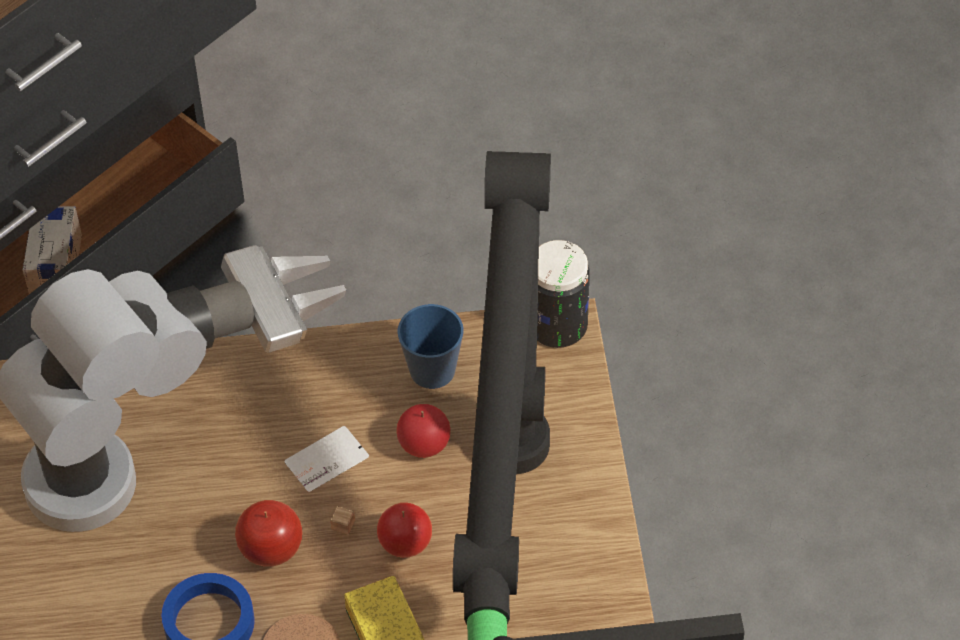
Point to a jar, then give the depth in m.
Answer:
[562,294], 2.943 m

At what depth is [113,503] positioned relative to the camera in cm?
287.3

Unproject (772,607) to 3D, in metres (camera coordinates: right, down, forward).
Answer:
(0.411, 0.404, 3.520)

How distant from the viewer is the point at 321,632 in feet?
9.190

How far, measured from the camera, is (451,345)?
3.002 metres

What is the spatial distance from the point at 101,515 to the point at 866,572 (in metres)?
1.202

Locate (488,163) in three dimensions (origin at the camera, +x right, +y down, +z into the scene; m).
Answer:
(0.009, -0.167, 2.664)

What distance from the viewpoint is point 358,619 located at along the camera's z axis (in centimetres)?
277.4

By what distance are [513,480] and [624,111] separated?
1488 mm

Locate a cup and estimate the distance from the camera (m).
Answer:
(431, 344), 3.018 m

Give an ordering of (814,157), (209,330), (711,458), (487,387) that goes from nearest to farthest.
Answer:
(487,387) < (209,330) < (711,458) < (814,157)

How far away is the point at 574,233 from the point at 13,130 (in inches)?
40.21

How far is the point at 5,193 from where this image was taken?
3.302 m

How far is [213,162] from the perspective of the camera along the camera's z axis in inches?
150.16

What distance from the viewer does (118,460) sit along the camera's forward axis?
2904 millimetres

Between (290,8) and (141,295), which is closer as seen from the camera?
(141,295)

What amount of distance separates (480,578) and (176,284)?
1343 mm

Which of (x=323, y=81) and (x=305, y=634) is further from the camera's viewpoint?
(x=323, y=81)

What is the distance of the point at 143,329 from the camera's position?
106.72 inches
